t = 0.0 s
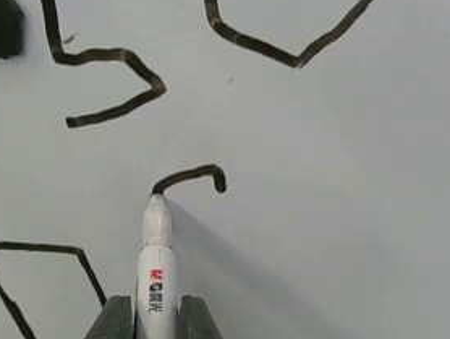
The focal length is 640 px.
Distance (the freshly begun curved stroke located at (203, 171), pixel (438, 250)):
8 cm
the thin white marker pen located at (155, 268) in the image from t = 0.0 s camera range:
15 cm
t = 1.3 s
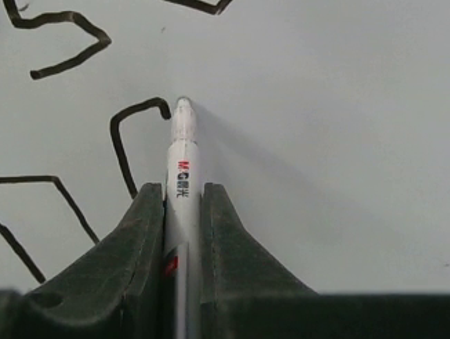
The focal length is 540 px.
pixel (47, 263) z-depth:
23 cm
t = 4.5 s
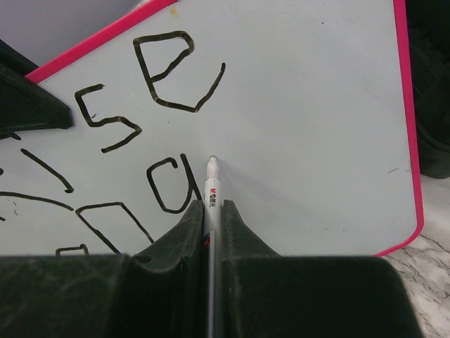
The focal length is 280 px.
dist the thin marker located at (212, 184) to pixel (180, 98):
6 cm
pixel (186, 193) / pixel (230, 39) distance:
11 cm
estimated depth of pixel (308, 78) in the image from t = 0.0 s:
17 cm
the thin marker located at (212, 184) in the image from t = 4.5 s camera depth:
16 cm
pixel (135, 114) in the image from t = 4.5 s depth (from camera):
17 cm
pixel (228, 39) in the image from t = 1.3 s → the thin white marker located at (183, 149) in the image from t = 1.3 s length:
4 cm
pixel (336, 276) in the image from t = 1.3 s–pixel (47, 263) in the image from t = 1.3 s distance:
12 cm
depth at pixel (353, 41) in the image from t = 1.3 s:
18 cm
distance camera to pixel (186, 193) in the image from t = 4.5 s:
20 cm
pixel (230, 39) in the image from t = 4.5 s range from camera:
16 cm
